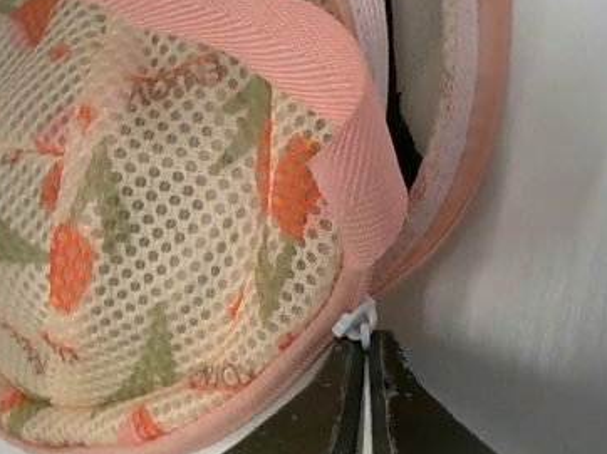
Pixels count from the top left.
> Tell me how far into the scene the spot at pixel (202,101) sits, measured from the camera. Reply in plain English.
The estimated depth of the spot at pixel (202,101) from the camera is 15.1 cm.
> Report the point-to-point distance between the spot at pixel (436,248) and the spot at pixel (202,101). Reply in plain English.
Straight-line distance, the spot at pixel (436,248) to the spot at pixel (202,101): 6.2 cm.
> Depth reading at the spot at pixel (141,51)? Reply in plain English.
The spot at pixel (141,51) appears at a camera distance of 15.5 cm.
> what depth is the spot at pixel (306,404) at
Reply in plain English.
The range from the camera to the spot at pixel (306,404) is 9.8 cm.
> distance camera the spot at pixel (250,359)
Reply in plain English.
The z-distance from the camera to the spot at pixel (250,359) is 14.5 cm.
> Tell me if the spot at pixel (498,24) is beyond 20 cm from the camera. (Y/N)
N.
